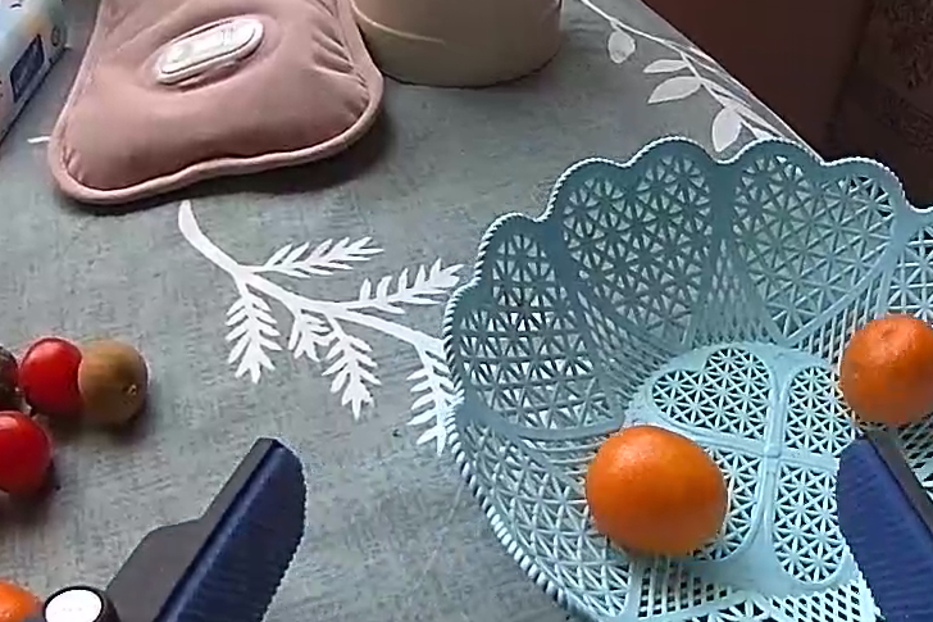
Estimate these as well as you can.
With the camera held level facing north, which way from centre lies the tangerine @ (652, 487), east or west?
east

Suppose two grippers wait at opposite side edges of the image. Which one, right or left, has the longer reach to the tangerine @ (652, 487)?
left

